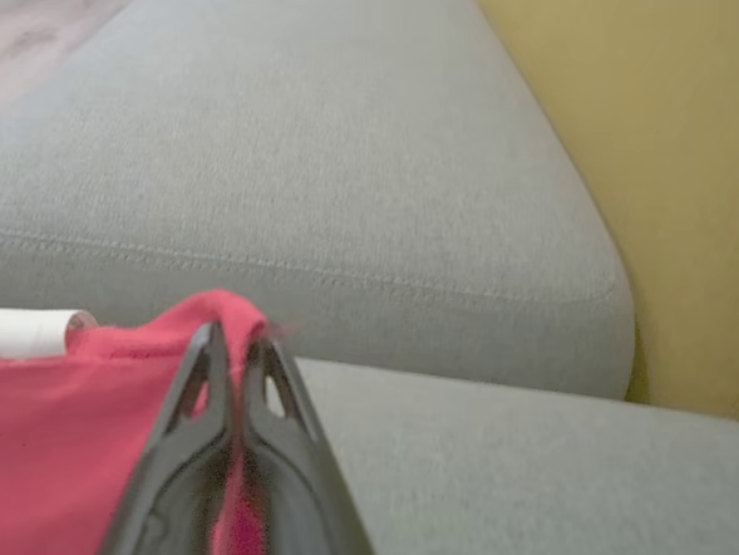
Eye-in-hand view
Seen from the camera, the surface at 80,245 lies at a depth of 40.4 cm.
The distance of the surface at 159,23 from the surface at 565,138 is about 47.3 cm.
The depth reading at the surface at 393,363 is 43.4 cm.
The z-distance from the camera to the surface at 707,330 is 45.9 cm.
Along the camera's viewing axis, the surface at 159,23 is 70.7 cm out.
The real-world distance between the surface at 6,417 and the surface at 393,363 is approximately 31.9 cm.
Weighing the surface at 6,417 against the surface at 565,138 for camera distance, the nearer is the surface at 6,417.
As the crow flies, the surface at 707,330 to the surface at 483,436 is 24.0 cm.
